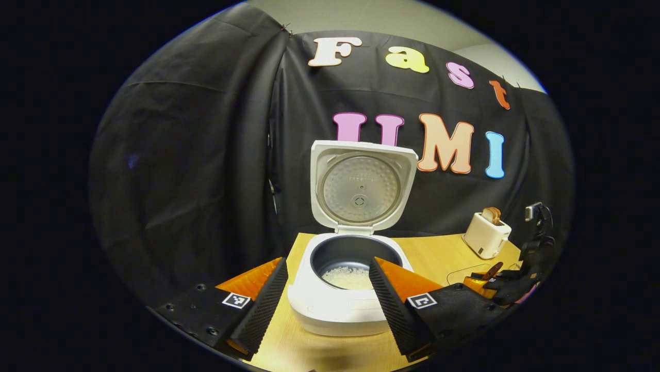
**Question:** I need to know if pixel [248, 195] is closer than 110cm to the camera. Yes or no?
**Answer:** Yes.

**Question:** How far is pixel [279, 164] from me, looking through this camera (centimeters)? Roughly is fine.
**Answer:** Approx. 67cm.

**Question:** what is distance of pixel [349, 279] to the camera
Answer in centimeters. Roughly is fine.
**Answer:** Approx. 36cm.

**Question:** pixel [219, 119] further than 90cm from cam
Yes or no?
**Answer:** No.

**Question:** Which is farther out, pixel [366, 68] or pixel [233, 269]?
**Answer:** Pixel [366, 68].

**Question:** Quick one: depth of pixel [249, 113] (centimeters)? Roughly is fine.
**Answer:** Approx. 51cm.

